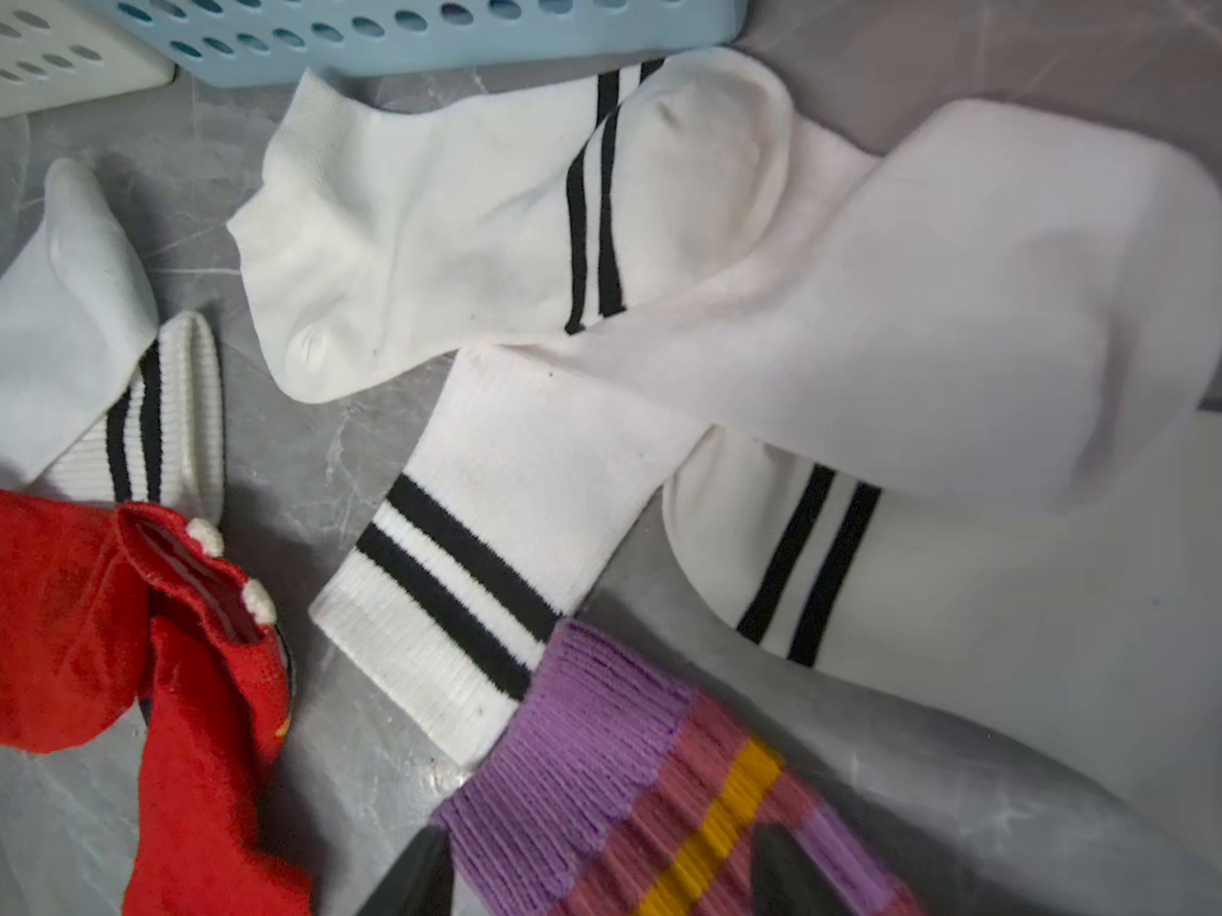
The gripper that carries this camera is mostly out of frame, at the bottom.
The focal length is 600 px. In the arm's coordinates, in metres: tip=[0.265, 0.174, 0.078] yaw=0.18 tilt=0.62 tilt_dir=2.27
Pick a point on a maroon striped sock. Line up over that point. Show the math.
Maroon striped sock: at (638, 848)
Where the gripper would land: (670, 742)
Error right in the image ~ -0.006 m
Error up in the image ~ -0.023 m
Image right, in the arm's axes = (cos(yaw), sin(yaw)) = (cos(0.18), sin(0.18)) = (0.984, 0.179)
Image up, in the arm's axes = (-sin(yaw), cos(yaw)) = (-0.179, 0.984)
Move = error right * image right + error up * image up = -0.006 * (0.984, 0.179) + (-0.023) * (-0.179, 0.984) = (-0.002, -0.024) m
Target = tip + move = (0.265, 0.174) + (-0.002, -0.024) = (0.263, 0.150) m
Length of the move = sqrt((-0.002)**2 + (-0.024)**2) = 0.024 m
Lined up before the move (within 0.02 m)? 0.024 >= 0.02, so no
